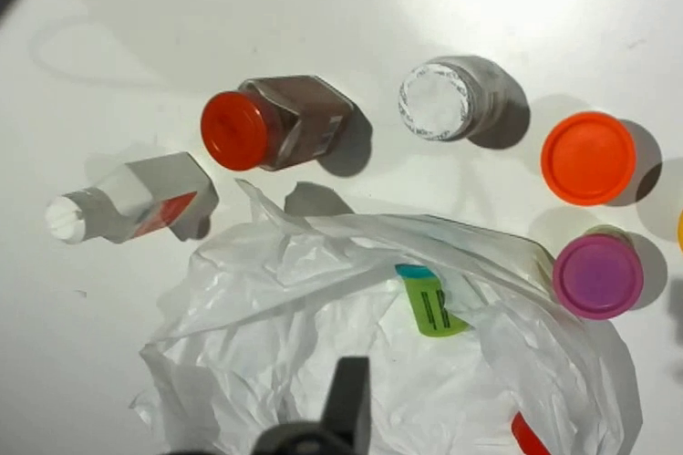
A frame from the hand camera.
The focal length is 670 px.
**Question:** To decrease the gap between the orange lid @ 590,151 and the red-orange lid @ 233,127 by moving only the orange lid @ 590,151, do I sweep it left or right in the image?
**Answer:** left

**Question:** If the hand sits mid-frame, which side of it, left or right, has more room to spare because of the red-orange lid @ 233,127?
**Answer:** right

